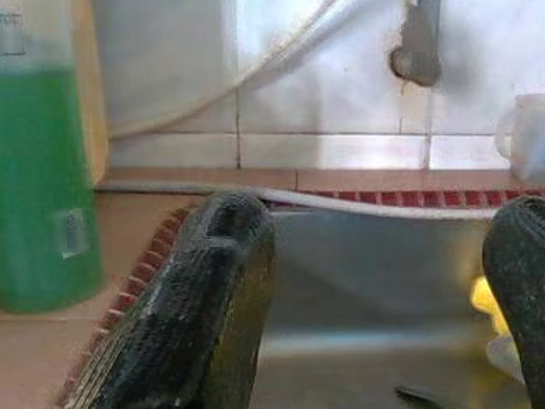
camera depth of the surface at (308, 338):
517mm
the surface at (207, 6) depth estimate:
510mm
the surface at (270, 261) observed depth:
103mm
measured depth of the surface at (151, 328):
68mm
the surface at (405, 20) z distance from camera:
448mm
